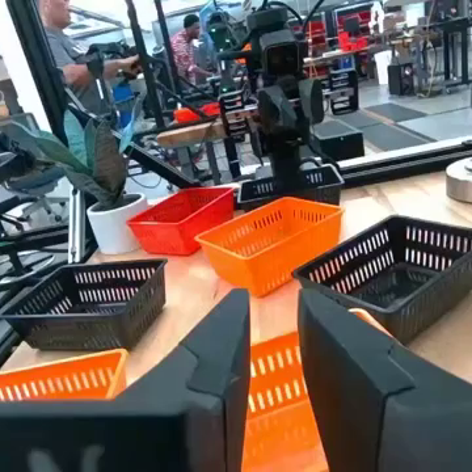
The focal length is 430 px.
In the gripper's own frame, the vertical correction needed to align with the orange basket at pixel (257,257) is 5 in down.
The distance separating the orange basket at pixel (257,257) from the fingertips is 14 in.
